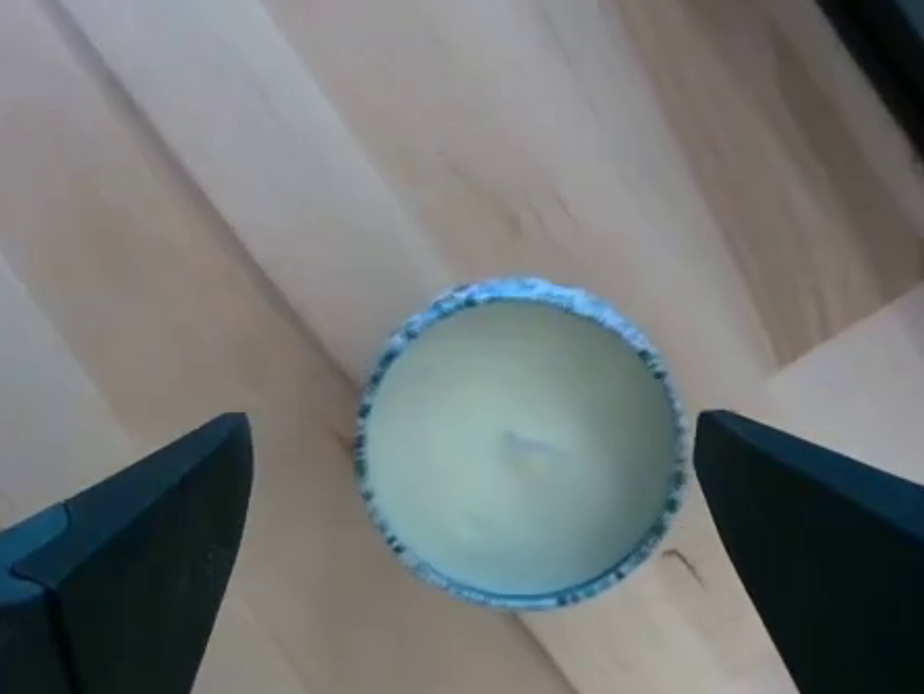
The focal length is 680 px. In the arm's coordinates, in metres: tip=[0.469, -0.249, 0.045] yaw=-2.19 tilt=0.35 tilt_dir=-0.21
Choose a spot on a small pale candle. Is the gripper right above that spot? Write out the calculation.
Small pale candle: at (518, 440)
Where the gripper would land: (496, 432)
Error right in the picture: about 0.004 m
Error up in the picture: about -0.002 m
Picture right, in the arm's axes = (cos(yaw), sin(yaw)) = (cos(-2.19), sin(-2.19)) = (-0.580, -0.814)
Picture up, in the arm's axes = (-sin(yaw), cos(yaw)) = (0.814, -0.580)
Move = error right * picture right + error up * picture up = 0.004 * (-0.580, -0.814) + (-0.002) * (0.814, -0.580) = (-0.004, -0.002) m
Goal = tip + move = (0.469, -0.249) + (-0.004, -0.002) = (0.465, -0.251) m
Distance to move = sqrt((-0.004)^2 + (-0.002)^2) = 0.004 m
Lined up (within 0.02 m)? 0.004 < 0.02, so yes
